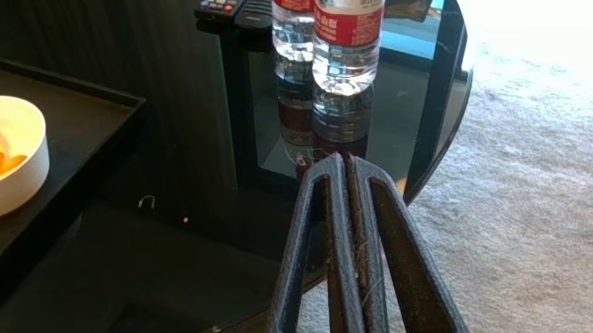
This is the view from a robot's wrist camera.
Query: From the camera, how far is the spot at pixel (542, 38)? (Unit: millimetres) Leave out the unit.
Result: 1434
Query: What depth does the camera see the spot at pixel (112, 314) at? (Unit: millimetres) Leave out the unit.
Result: 400
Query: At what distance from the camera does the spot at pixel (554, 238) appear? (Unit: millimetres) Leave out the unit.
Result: 997
